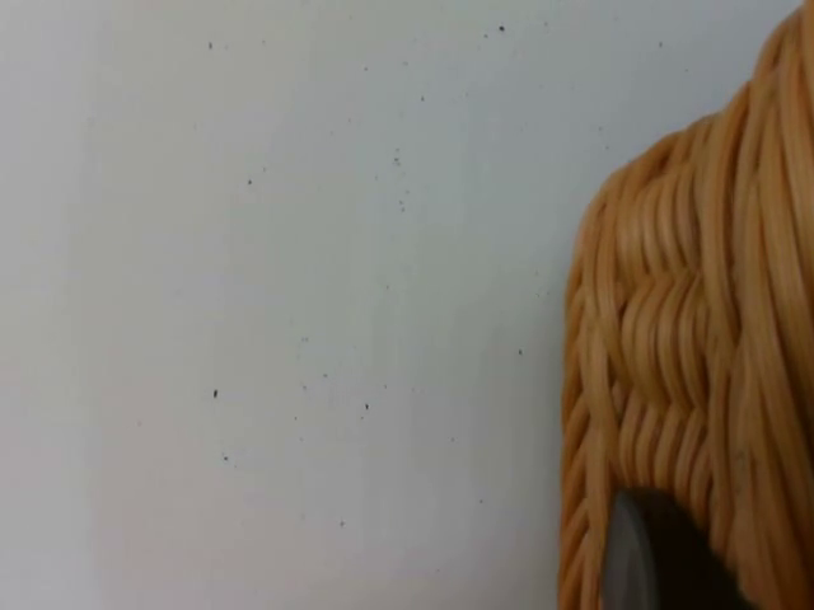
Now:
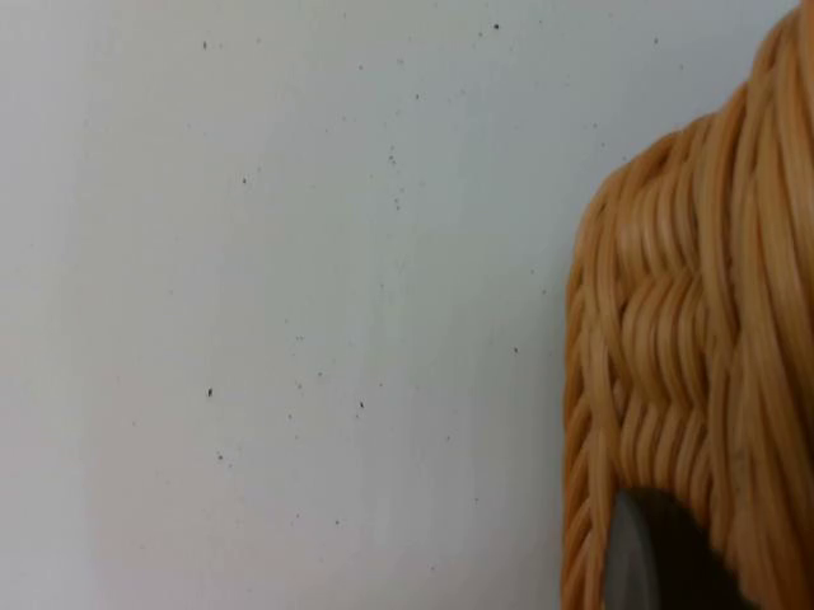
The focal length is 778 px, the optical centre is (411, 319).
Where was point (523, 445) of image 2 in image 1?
[526, 447]
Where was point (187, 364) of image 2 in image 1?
[191, 365]
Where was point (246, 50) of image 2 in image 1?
[250, 50]
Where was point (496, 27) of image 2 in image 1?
[501, 28]
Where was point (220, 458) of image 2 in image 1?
[225, 459]
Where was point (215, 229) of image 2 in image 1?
[219, 230]
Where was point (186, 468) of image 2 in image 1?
[190, 470]
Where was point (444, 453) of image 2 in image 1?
[447, 454]
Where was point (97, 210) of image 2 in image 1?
[101, 211]
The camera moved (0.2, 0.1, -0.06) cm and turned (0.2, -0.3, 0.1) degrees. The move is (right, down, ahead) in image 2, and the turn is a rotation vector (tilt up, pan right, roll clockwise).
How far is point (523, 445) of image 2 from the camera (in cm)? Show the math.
Same point in image 1: (526, 447)
Lens distortion: small
Corrected for the turn = (526, 447) rotated by (-0.2, 0.3, -0.1) degrees = (530, 450)
Parallax in x = 530 − 523 = 7 px, too small to triangulate
Estimated depth ≈ 20.4 cm
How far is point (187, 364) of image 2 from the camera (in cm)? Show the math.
Same point in image 1: (191, 365)
Lens distortion: small
Corrected for the turn = (191, 365) rotated by (-0.2, 0.3, -0.1) degrees = (195, 368)
Parallax in x = 195 − 187 = 8 px, too small to triangulate
Estimated depth ≈ 16.4 cm
